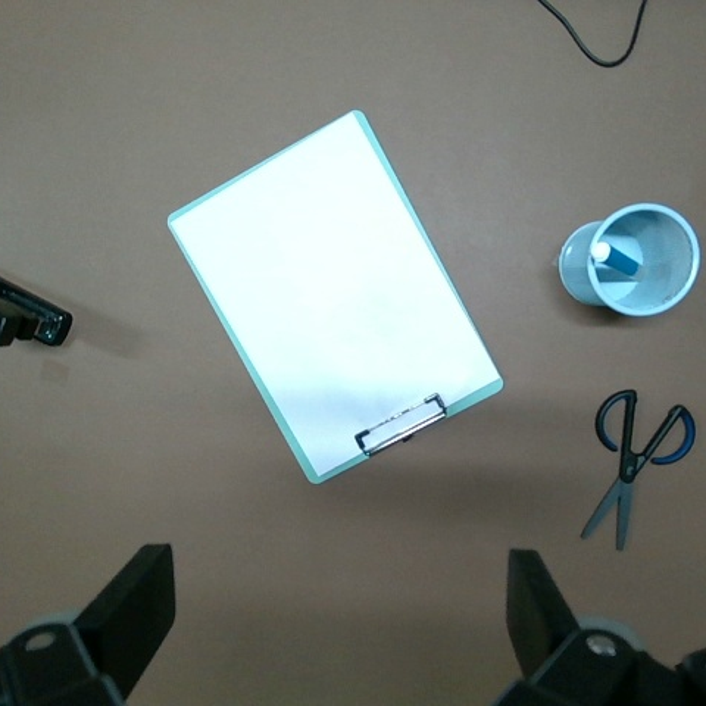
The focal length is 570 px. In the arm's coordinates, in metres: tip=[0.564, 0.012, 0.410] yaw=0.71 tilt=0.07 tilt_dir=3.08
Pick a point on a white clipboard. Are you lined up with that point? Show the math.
White clipboard: at (315, 264)
Where the gripper would land: (389, 388)
Error right in the picture ≈ -0.073 m
Error up in the picture ≈ 0.124 m
Picture right, in the arm's axes = (cos(yaw), sin(yaw)) = (cos(0.71), sin(0.71)) = (0.758, 0.652)
Picture up, in the arm's axes = (-sin(yaw), cos(yaw)) = (-0.652, 0.758)
Move = error right × picture right + error up × picture up = -0.073 × (0.758, 0.652) + 0.124 × (-0.652, 0.758) = (-0.136, 0.046) m
Goal = tip + move = (0.564, 0.012) + (-0.136, 0.046) = (0.428, 0.058) m
Length of the move = √((-0.136)² + 0.046²) = 0.144 m
Lined up (within 0.02 m)? 0.144 ≥ 0.02, so no
